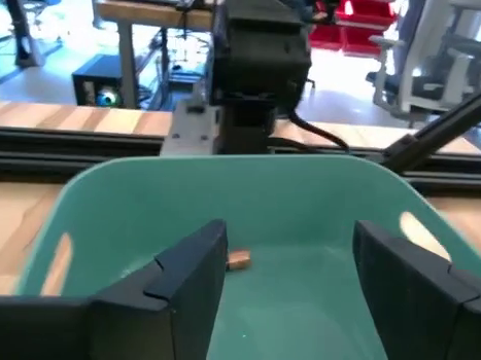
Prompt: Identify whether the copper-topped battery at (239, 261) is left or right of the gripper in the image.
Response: left

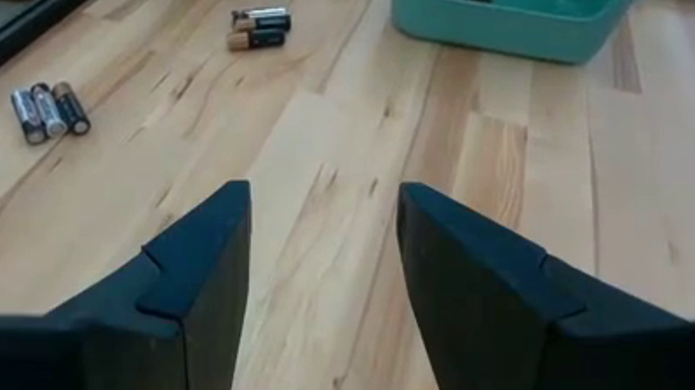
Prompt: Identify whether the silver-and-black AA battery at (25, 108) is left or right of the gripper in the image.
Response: left

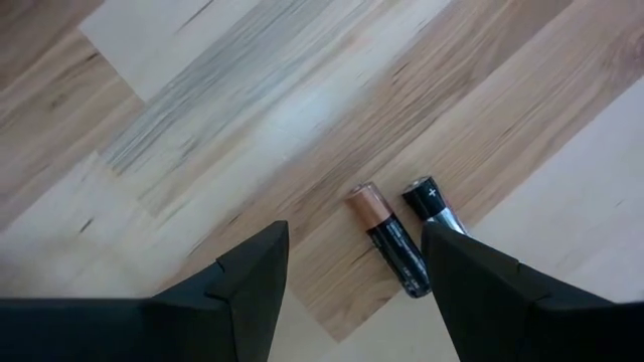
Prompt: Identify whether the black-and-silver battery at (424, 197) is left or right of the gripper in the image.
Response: right

